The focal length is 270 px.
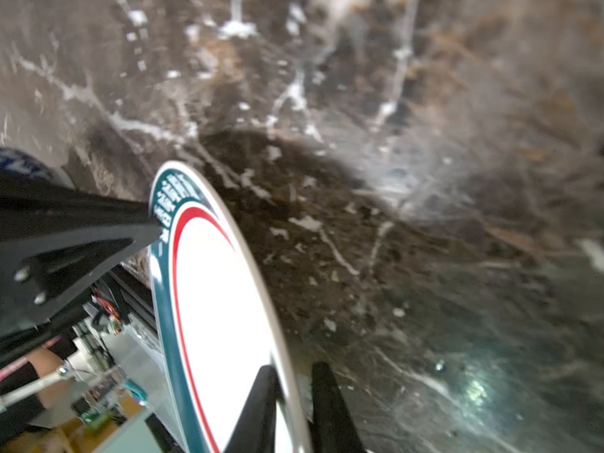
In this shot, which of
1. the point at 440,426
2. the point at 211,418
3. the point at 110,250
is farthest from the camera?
the point at 211,418

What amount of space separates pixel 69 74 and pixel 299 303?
0.200 meters

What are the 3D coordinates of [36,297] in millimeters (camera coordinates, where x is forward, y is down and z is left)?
(135, 35, 137)

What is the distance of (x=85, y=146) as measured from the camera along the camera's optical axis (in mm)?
205

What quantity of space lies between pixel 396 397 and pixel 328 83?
0.358 feet

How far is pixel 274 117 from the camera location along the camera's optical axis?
8.6cm

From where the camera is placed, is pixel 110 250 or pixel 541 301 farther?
pixel 110 250

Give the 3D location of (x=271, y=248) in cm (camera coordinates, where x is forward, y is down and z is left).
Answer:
(11.5, 0.9, 1.3)

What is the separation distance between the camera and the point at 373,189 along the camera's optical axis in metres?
0.076

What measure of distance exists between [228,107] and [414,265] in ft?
0.266

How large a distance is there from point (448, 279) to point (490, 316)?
0.042 feet

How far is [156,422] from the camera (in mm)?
654

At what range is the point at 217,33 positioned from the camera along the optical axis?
8.6 cm

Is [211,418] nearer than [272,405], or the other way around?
[272,405]

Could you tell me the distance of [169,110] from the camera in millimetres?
119

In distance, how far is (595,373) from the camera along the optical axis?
0.062 meters

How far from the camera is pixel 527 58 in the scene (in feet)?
0.159

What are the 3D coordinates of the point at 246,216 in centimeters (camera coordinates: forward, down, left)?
(11.7, -0.4, 2.4)

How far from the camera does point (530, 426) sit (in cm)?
7.7

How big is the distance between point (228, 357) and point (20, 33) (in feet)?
0.867

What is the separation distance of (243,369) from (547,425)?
0.128 m

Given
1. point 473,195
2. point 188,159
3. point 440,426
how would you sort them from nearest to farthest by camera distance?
point 473,195
point 440,426
point 188,159

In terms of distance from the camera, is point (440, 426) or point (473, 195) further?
point (440, 426)
